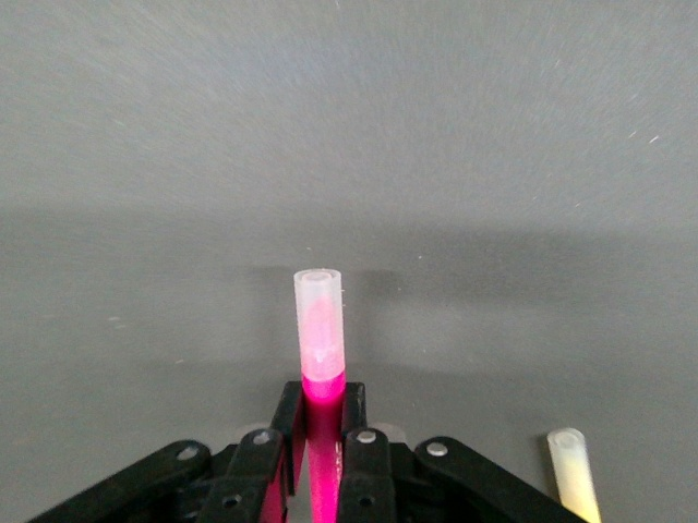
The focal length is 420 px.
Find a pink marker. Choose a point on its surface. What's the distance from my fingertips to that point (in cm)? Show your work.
Where the fingertips would meet: at (325, 425), depth: about 16.4 cm
Pink marker: at (319, 286), depth: about 14.2 cm
Ahead = object depth - fingertip depth = 14.2 - 16.4 = -2.2 cm
Right of the fingertips: about -0.1 cm
Down from the fingertips: about -5.6 cm
Straight-line distance = sqrt(ahead^2 + right^2 + down^2) = sqrt((-2.2)^2 + (-0.1)^2 + (-5.6)^2) = 6.0 cm
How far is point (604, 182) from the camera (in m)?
0.168
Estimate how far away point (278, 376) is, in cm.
19.2
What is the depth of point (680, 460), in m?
0.201
